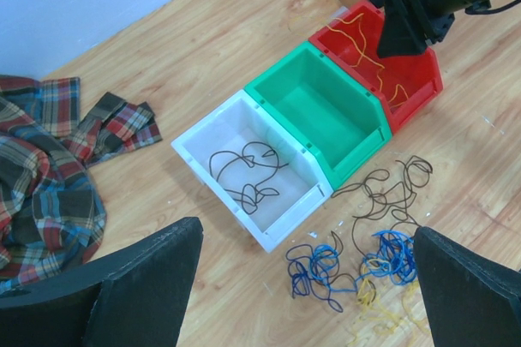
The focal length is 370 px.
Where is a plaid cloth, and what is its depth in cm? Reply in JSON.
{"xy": [22, 216], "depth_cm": 47.7}
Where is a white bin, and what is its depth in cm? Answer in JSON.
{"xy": [239, 124], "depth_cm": 53.5}
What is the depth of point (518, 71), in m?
0.618
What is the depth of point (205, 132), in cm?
48.6
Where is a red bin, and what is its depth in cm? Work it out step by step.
Pixel: (401, 79)
Opposite edges: (343, 15), (424, 105)
Size in the image = √((424 - 343)² + (105 - 15)²) = 121 px
Physical size ≈ 18.1 cm
Distance = focal length × physical size / size in the image = 370 × 18.1 / 121 = 55.3 cm
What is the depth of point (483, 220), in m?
0.525
